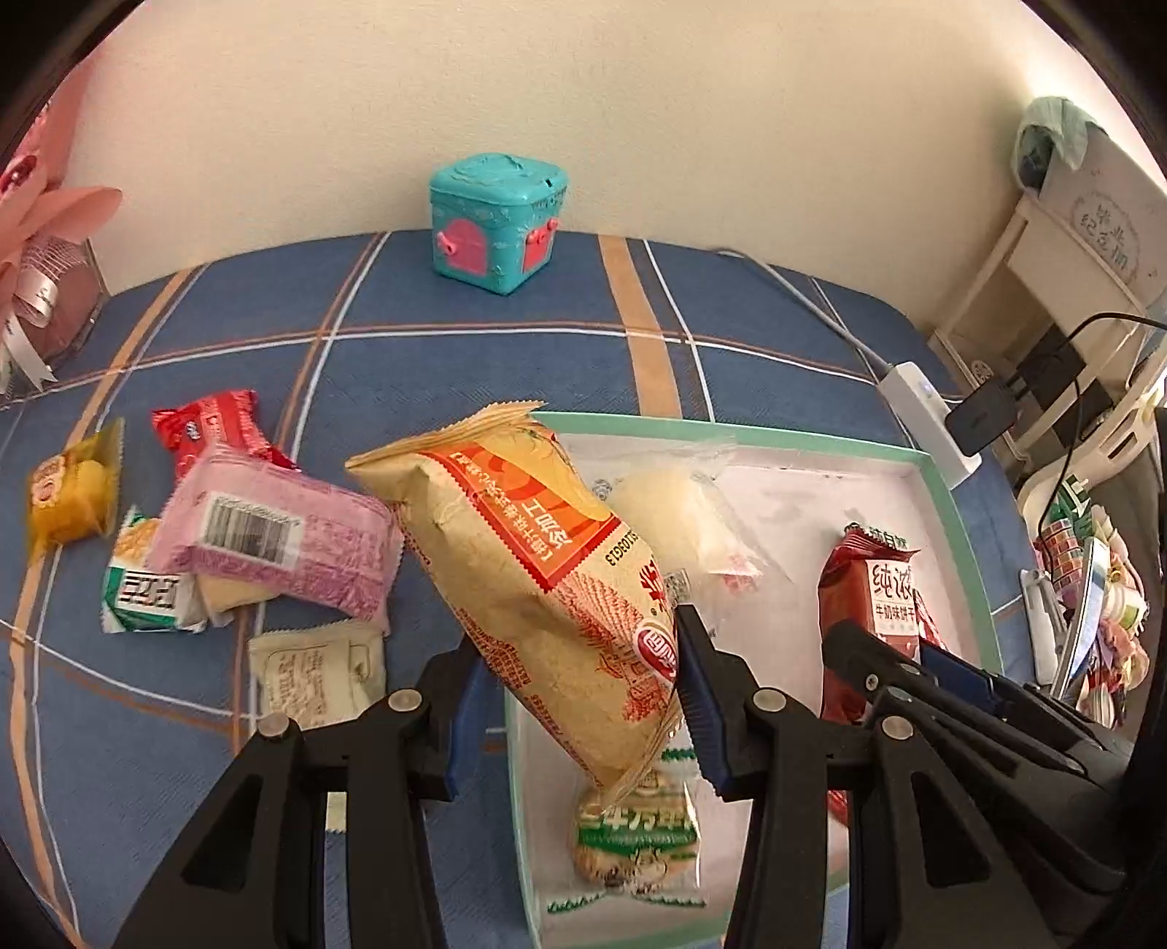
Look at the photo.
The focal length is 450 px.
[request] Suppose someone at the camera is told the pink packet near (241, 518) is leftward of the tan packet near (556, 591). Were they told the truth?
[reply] yes
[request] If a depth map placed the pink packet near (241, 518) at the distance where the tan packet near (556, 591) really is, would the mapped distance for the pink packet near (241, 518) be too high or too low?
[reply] too low
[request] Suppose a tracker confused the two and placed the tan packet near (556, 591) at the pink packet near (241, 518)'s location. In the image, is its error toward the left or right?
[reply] left
